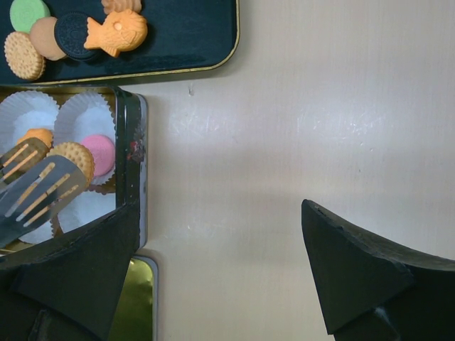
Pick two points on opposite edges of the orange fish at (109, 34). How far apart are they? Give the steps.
Real size ~ 6.0 cm
Edges: (87, 38), (147, 29)
Size in the image = sqrt((147 - 87)**2 + (38 - 29)**2) = 61 px
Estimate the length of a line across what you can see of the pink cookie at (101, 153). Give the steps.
Real size ~ 4.3 cm
Edges: (93, 135), (109, 171)
Size in the image = sqrt((109 - 93)**2 + (171 - 135)**2) = 39 px
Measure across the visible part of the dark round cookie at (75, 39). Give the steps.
Real size ~ 4.6 cm
Edges: (67, 14), (82, 60)
Size in the image = sqrt((82 - 67)**2 + (60 - 14)**2) = 48 px
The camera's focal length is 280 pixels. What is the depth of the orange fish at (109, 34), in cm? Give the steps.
Depth = focal length * real size / size in the image = 280 * 6.0 / 61 = 27.5 cm
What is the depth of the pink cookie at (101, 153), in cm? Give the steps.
Depth = focal length * real size / size in the image = 280 * 4.3 / 39 = 30.9 cm
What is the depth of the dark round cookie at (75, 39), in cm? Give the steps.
Depth = focal length * real size / size in the image = 280 * 4.6 / 48 = 26.8 cm
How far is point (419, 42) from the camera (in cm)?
24.4
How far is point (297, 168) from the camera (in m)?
0.272
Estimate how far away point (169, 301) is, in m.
0.310
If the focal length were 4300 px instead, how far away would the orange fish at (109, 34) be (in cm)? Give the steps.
Depth = focal length * real size / size in the image = 4300 * 6.0 / 61 = 423.0 cm
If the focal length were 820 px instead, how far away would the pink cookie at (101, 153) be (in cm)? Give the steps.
Depth = focal length * real size / size in the image = 820 * 4.3 / 39 = 90.4 cm
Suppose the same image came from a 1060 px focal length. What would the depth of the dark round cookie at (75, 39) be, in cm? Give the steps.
Depth = focal length * real size / size in the image = 1060 * 4.6 / 48 = 101.6 cm
